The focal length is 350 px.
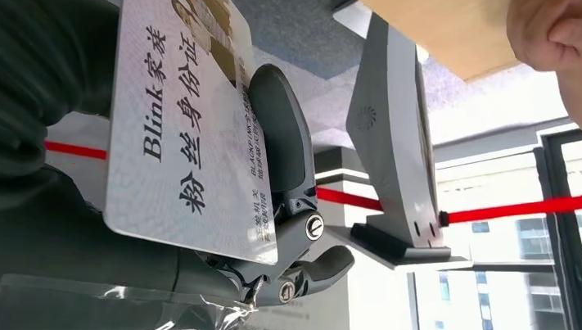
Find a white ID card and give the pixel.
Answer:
(190, 122)

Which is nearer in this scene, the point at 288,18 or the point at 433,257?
the point at 433,257

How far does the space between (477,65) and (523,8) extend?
0.439ft

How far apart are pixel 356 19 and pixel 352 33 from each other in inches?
4.62

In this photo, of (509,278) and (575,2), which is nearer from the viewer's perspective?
(575,2)

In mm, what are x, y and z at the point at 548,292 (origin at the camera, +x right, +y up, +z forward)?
(2084, -1033, 2817)

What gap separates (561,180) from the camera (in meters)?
2.806

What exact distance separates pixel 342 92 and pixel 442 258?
4.075 ft

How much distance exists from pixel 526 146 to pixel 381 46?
2.371 metres

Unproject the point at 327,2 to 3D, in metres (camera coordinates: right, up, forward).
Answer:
(0.147, 0.653, 1.413)

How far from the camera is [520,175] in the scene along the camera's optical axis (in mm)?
3133

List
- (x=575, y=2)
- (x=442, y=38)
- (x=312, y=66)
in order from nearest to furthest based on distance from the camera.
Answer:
(x=575, y=2)
(x=442, y=38)
(x=312, y=66)

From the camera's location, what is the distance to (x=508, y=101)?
241.5 cm

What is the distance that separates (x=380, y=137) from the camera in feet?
3.905

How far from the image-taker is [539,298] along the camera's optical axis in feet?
9.372

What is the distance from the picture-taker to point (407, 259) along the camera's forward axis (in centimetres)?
100.8

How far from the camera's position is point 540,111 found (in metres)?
2.608

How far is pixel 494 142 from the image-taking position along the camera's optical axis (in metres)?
3.124
